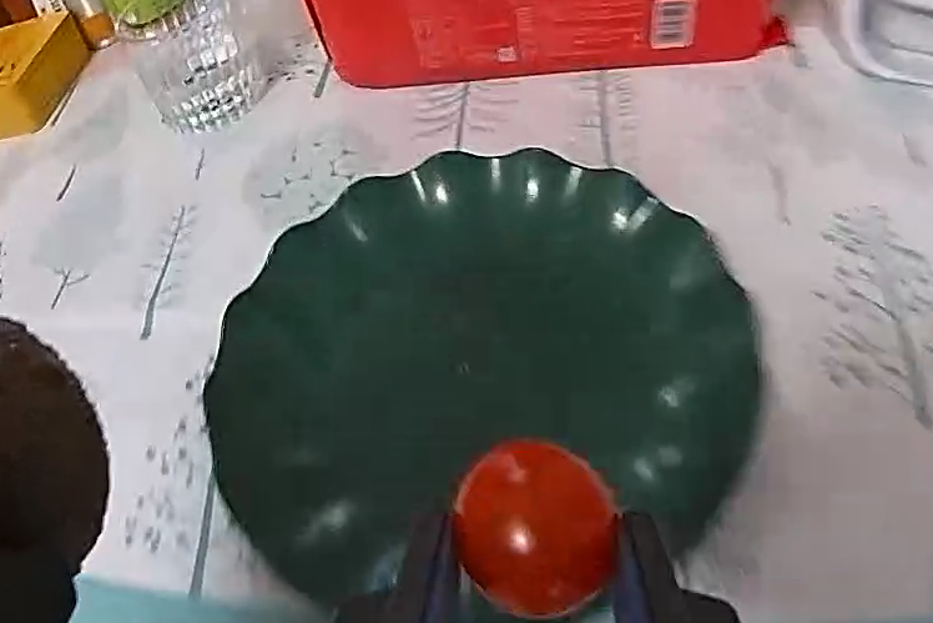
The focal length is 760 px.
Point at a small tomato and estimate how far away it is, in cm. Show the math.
Position in the image: (538, 531)
Edges: (525, 618), (543, 442)
Span in pixels = √((543 − 525)² + (618 − 442)²) = 177 px
Physical span ≈ 2.8 cm
Depth = focal length × physical span ÷ span in pixels = 760 × 2.8 ÷ 177 = 12.0 cm
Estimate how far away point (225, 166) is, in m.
0.44
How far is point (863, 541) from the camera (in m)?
0.29
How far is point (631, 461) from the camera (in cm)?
30.9
